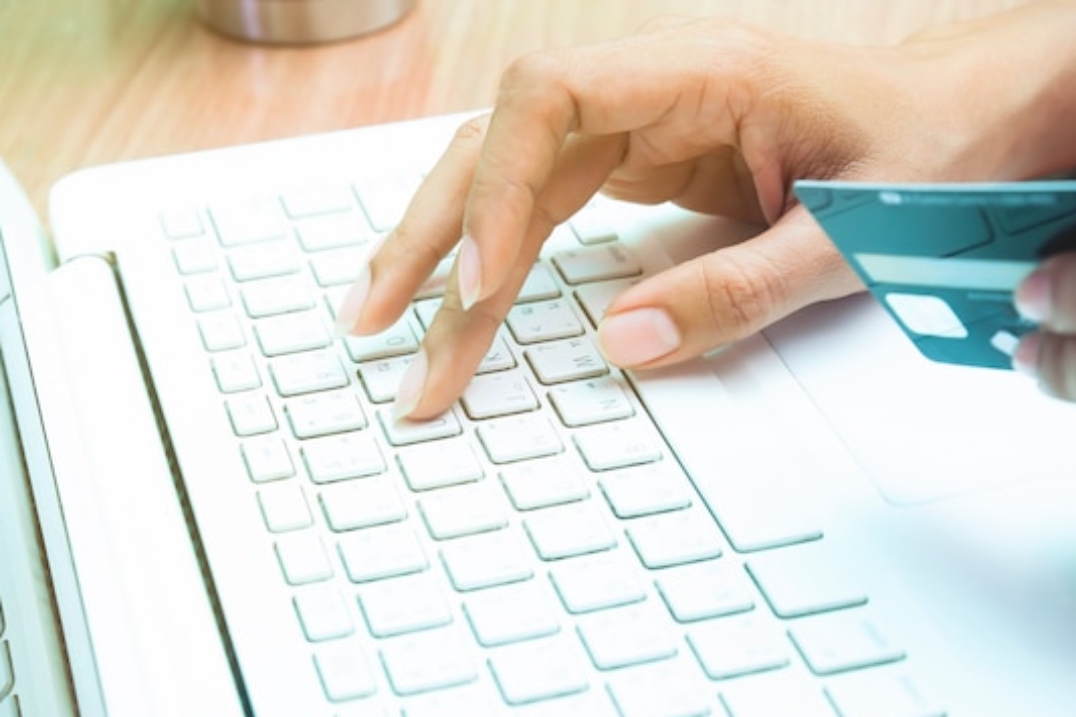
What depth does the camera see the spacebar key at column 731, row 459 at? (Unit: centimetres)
around 54.3 centimetres

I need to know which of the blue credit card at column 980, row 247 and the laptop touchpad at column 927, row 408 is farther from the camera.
the laptop touchpad

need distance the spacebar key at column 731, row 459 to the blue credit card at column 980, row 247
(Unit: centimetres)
around 9.3 centimetres

